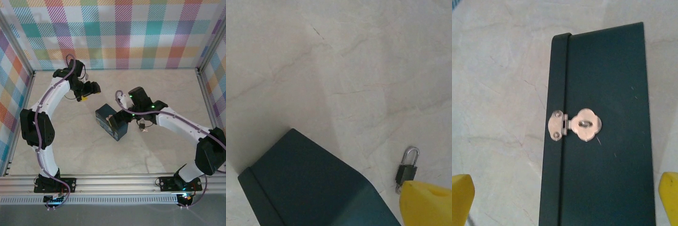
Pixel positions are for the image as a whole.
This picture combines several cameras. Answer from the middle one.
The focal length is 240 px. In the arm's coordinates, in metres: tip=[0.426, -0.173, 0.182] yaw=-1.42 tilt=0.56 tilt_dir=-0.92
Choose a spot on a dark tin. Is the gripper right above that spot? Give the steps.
Dark tin: at (316, 200)
Spot straight below the gripper: (227, 111)
Error right in the image: about 0.037 m
Error up in the image: about -0.048 m
Image right, in the arm's axes = (cos(yaw), sin(yaw)) = (cos(-1.42), sin(-1.42)) = (0.150, -0.989)
Image up, in the arm's axes = (-sin(yaw), cos(yaw)) = (0.989, 0.150)
Move = error right * image right + error up * image up = 0.037 * (0.150, -0.989) + (-0.048) * (0.989, 0.150) = (-0.042, -0.044) m
New position = tip + move = (0.426, -0.173) + (-0.042, -0.044) = (0.384, -0.217) m
Distance to move = sqrt((-0.042)^2 + (-0.044)^2) = 0.061 m
Lined up (within 0.02 m)? 0.061 >= 0.02, so no
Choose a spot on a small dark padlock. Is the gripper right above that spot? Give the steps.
Small dark padlock: at (407, 171)
Spot straight below the gripper: (227, 111)
Error right in the image: about 0.253 m
Error up in the image: about -0.121 m
Image right, in the arm's axes = (cos(yaw), sin(yaw)) = (cos(-1.42), sin(-1.42)) = (0.150, -0.989)
Image up, in the arm's axes = (-sin(yaw), cos(yaw)) = (0.989, 0.150)
Move = error right * image right + error up * image up = 0.253 * (0.150, -0.989) + (-0.121) * (0.989, 0.150) = (-0.082, -0.268) m
New position = tip + move = (0.426, -0.173) + (-0.082, -0.268) = (0.344, -0.441) m
Distance to move = sqrt((-0.082)^2 + (-0.268)^2) = 0.280 m
Lined up (within 0.02 m)? 0.280 >= 0.02, so no
